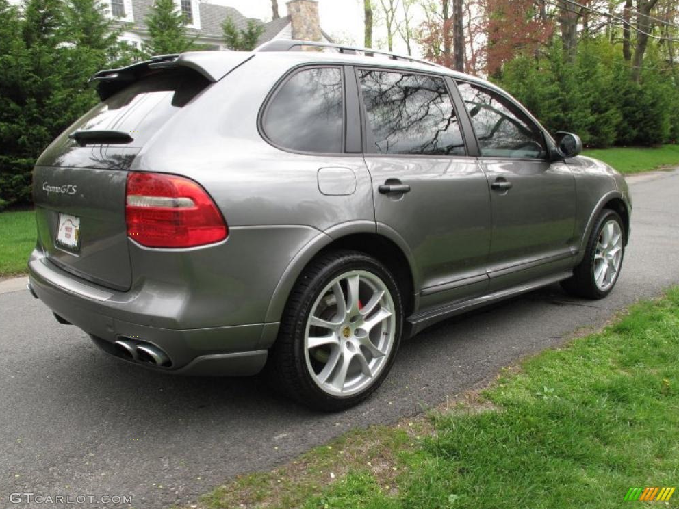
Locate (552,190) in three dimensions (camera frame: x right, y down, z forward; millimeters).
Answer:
(1533, -461, 4225)

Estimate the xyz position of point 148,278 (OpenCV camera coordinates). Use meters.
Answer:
(-0.82, 0.10, 2.51)

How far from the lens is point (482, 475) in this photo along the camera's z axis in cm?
235

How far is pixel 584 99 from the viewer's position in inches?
855

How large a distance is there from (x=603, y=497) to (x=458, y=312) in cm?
155

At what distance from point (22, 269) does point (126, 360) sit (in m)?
4.55

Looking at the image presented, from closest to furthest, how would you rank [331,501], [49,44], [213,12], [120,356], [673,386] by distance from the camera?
1. [331,501]
2. [120,356]
3. [673,386]
4. [49,44]
5. [213,12]

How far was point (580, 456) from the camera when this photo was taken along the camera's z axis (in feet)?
8.25

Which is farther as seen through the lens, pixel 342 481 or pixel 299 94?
pixel 299 94

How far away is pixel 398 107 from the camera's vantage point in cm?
338

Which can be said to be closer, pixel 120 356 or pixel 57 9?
pixel 120 356

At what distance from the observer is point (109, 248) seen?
266 cm

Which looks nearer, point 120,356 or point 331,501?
point 331,501

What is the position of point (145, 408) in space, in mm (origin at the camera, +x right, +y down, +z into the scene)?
(-1001, 797, 3036)

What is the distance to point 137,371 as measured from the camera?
349 cm

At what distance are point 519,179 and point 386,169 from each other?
49.3 inches

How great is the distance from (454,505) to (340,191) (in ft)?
4.86

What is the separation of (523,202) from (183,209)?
2430 mm

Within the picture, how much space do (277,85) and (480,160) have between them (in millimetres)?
1495

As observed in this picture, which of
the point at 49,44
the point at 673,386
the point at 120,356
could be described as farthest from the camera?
the point at 49,44

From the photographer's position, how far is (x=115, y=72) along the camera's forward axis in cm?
327

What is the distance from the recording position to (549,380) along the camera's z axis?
130 inches

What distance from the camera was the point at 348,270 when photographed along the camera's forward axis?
2906 millimetres
